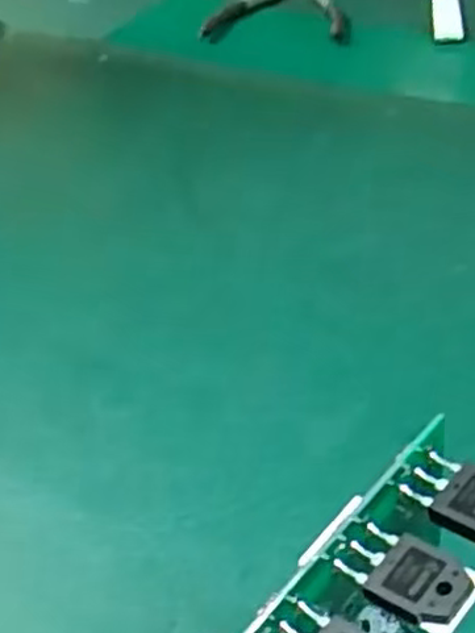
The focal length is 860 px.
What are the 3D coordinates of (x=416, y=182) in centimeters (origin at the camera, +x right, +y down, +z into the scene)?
(11.0, -8.1, 54.0)

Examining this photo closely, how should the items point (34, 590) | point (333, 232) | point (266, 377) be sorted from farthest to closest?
point (333, 232), point (266, 377), point (34, 590)

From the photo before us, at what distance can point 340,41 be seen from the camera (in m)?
0.684

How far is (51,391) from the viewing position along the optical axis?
1.389ft

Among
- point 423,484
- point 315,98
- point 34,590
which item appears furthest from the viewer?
point 315,98

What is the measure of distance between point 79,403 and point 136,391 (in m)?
0.027

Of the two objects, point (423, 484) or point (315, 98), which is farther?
point (315, 98)

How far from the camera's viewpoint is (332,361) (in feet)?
1.343

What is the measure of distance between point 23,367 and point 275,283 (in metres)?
0.137

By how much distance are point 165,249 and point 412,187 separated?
0.508 feet

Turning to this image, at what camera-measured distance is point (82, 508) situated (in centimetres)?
36.1

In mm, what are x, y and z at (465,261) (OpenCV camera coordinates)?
(121, -29, 459)

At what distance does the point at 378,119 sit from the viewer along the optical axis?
0.593 metres

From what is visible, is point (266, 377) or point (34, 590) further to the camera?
point (266, 377)

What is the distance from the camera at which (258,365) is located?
415 millimetres

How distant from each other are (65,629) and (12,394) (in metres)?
0.142

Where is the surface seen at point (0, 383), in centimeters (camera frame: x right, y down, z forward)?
(-11.5, 3.4, 43.3)

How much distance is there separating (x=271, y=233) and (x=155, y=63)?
211 mm

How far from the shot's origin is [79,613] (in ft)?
1.044

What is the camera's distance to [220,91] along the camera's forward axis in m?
0.627

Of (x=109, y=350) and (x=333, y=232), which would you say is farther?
(x=333, y=232)

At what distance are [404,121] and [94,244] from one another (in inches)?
8.73

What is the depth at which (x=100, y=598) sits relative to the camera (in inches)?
12.69
